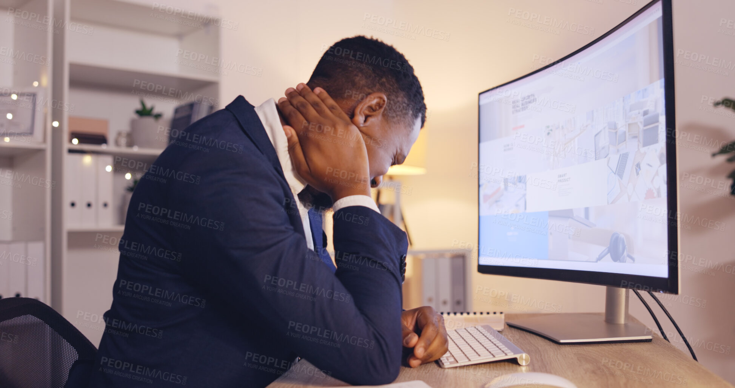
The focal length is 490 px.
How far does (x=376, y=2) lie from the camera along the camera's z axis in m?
3.53

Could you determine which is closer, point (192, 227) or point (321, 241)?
point (192, 227)

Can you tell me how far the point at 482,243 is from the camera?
1.23 meters

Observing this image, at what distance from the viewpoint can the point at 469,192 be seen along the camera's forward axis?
298 cm

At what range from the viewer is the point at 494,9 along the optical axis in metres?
2.90

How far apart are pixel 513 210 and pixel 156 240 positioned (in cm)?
78

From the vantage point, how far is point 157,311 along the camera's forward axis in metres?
0.77

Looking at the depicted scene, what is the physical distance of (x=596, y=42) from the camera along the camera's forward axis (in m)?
0.97

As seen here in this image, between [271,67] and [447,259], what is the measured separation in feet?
5.36

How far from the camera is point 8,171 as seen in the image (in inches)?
93.9

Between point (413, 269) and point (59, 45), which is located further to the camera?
point (413, 269)

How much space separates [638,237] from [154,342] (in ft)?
2.66

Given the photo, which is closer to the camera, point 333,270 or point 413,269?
point 333,270

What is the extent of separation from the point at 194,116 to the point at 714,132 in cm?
231

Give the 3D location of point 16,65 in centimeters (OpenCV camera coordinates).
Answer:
(-174, -64, 240)

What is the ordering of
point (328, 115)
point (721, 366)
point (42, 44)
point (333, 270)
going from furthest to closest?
point (42, 44) → point (721, 366) → point (333, 270) → point (328, 115)

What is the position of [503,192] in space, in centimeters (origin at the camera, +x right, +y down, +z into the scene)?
(33, 0, 117)

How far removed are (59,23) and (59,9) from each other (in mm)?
95

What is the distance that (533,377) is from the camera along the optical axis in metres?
0.60

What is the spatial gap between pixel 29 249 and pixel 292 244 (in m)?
1.97

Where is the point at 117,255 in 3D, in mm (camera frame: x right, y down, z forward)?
(-1380, 337, 2676)

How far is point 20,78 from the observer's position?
238 centimetres

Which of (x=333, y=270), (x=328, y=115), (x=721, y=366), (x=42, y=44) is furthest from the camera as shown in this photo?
(x=42, y=44)
